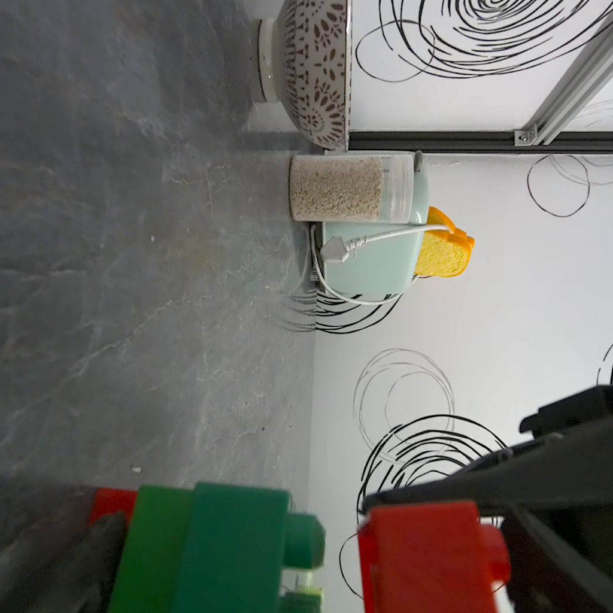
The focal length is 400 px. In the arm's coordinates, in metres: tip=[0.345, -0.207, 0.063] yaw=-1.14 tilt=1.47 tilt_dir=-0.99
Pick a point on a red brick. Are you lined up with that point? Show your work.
Red brick: pixel (423, 574)
Where the gripper would land if lowered straight down: (72, 508)
Error right in the image ≈ -0.022 m (as if seen from straight overhead; perspective puts the point's pixel right of the landing spot)
Error up in the image ≈ 0.017 m (as if seen from straight overhead; perspective puts the point's pixel below the landing spot)
Image right, in the arm's axes = (cos(yaw), sin(yaw)) = (cos(-1.14), sin(-1.14)) = (0.418, -0.909)
Image up, in the arm's axes = (-sin(yaw), cos(yaw)) = (0.909, 0.418)
Move = error right × image right + error up × image up = -0.022 × (0.418, -0.909) + 0.017 × (0.909, 0.418) = (0.006, 0.027) m
New position = tip + move = (0.345, -0.207) + (0.006, 0.027) = (0.351, -0.180) m
Distance to move = √(0.006² + 0.027²) = 0.028 m
Lined up (within 0.02 m)? 0.028 ≥ 0.02, so no
